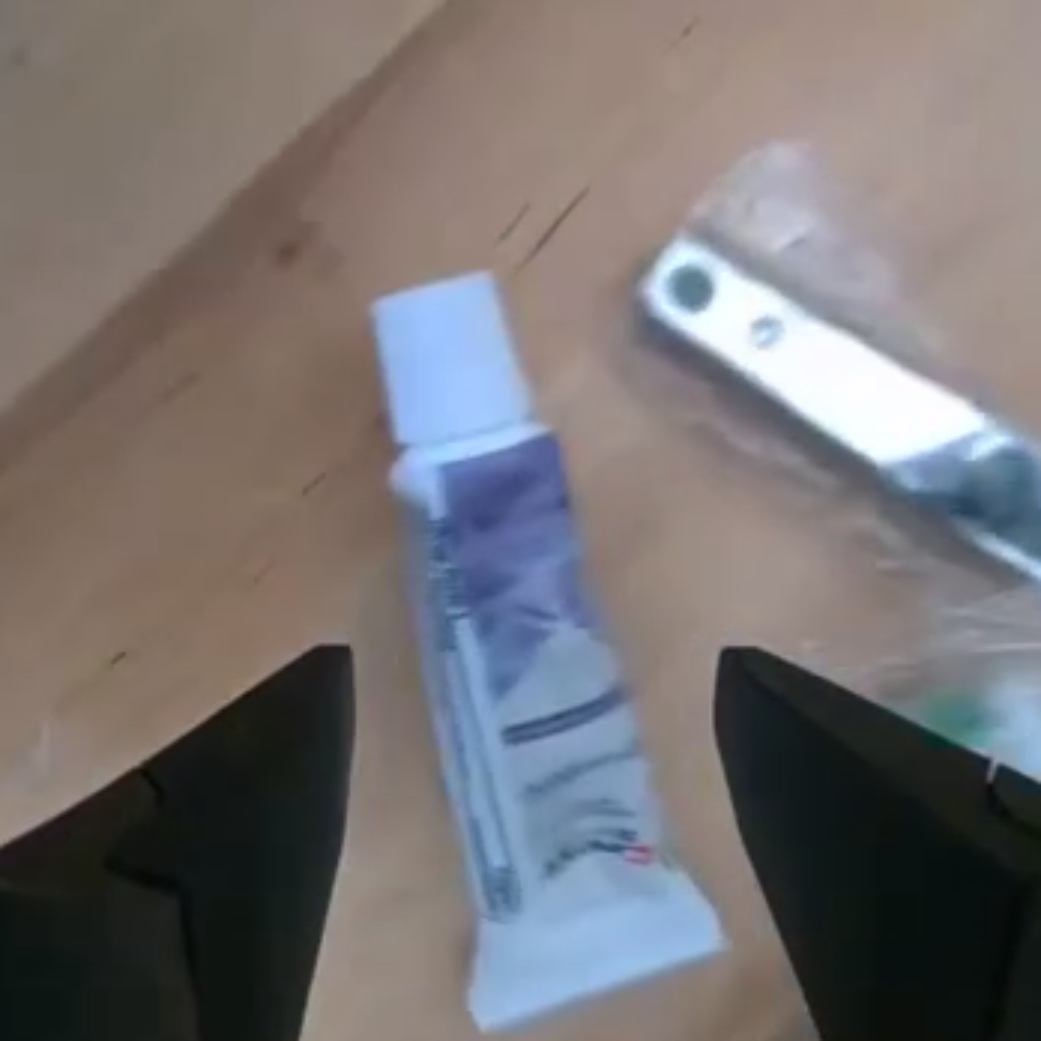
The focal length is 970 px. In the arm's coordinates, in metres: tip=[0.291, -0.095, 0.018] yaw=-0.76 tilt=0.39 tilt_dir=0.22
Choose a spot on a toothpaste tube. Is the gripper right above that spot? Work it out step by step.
Toothpaste tube: pixel (516, 671)
Going straight down, the gripper lands at: (519, 682)
Offset right in the image ~ -0.001 m
Offset up in the image ~ 0.001 m
Image right, in the arm's axes = (cos(yaw), sin(yaw)) = (cos(-0.76), sin(-0.76)) = (0.725, -0.689)
Image up, in the arm's axes = (-sin(yaw), cos(yaw)) = (0.689, 0.725)
Move = offset right * image right + offset up * image up = -0.001 * (0.725, -0.689) + 0.001 * (0.689, 0.725) = (0.000, 0.001) m
New position = tip + move = (0.291, -0.095) + (0.000, 0.001) = (0.291, -0.094) m
Distance to move = sqrt(0.000**2 + 0.001**2) = 0.001 m
Lined up (within 0.02 m)? 0.001 < 0.02, so yes
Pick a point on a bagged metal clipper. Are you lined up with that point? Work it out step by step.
Bagged metal clipper: pixel (880, 432)
Going straight down, the gripper lands at: (519, 682)
Offset right in the image ~ 0.052 m
Offset up in the image ~ 0.030 m
Image right, in the arm's axes = (cos(yaw), sin(yaw)) = (cos(-0.76), sin(-0.76)) = (0.725, -0.689)
Image up, in the arm's axes = (-sin(yaw), cos(yaw)) = (0.689, 0.725)
Move = offset right * image right + offset up * image up = 0.052 * (0.725, -0.689) + 0.030 * (0.689, 0.725) = (0.058, -0.014) m
New position = tip + move = (0.291, -0.095) + (0.058, -0.014) = (0.349, -0.109) m
Distance to move = sqrt(0.058**2 + (-0.014)**2) = 0.060 m
Lined up (within 0.02 m)? 0.060 >= 0.02, so no
